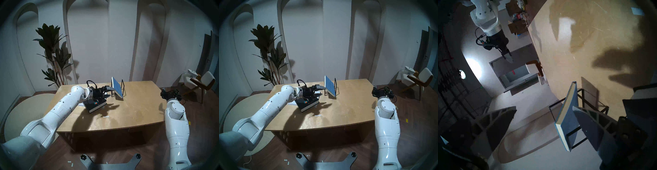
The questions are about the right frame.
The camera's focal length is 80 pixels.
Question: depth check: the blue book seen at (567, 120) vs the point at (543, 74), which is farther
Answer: The point at (543, 74) is more distant.

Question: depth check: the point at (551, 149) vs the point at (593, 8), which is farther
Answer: The point at (551, 149) is more distant.

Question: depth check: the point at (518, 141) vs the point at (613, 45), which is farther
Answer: The point at (518, 141) is more distant.

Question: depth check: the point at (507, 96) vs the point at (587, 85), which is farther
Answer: The point at (507, 96) is more distant.

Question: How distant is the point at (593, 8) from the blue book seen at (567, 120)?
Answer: I'd say 23.5 centimeters.

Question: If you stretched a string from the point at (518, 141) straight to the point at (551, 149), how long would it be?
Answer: roughly 84.9 centimeters

